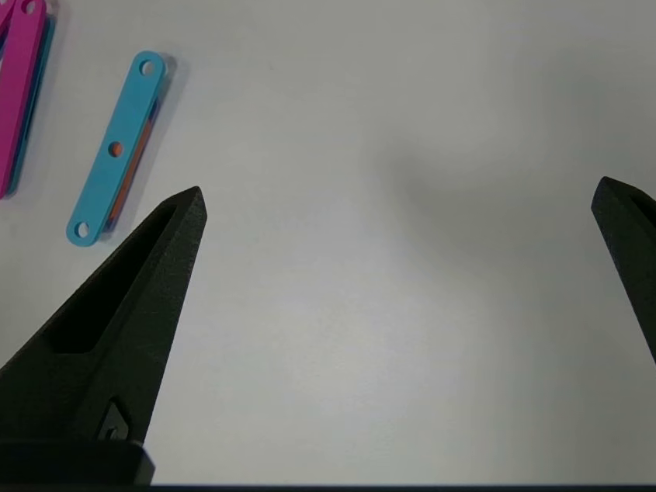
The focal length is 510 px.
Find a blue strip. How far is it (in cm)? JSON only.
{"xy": [141, 87], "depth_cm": 28.7}
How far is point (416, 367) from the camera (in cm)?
26.4
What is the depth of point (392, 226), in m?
0.27
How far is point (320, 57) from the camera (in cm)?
28.3
